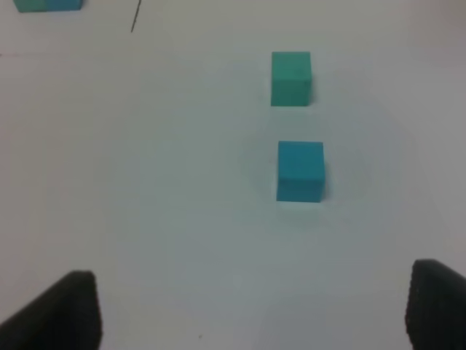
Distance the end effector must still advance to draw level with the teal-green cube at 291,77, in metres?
0.347 metres
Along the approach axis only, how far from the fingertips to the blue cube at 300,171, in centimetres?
24.9 centimetres
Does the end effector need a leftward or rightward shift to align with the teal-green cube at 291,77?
right
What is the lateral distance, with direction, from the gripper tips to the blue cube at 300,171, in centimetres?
right: 6.1 centimetres
